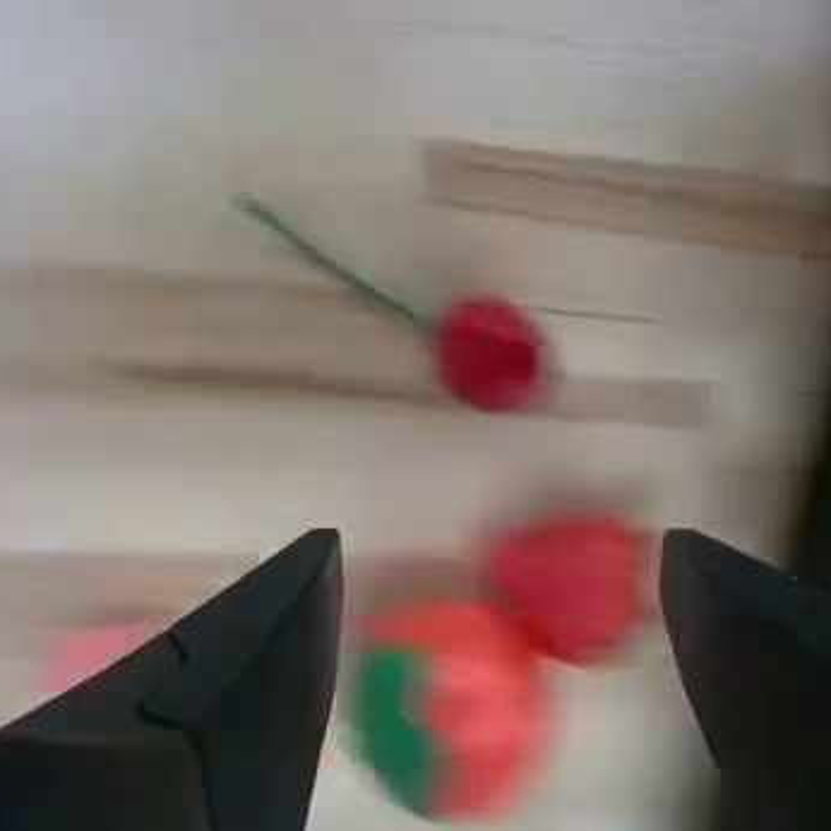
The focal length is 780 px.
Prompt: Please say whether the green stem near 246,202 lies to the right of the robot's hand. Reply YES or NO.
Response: NO

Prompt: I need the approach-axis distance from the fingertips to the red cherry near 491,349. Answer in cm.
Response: Around 5.4 cm

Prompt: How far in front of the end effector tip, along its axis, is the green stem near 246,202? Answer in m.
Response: Around 0.051 m

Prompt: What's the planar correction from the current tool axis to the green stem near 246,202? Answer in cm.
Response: Left 4.7 cm, up 4.5 cm

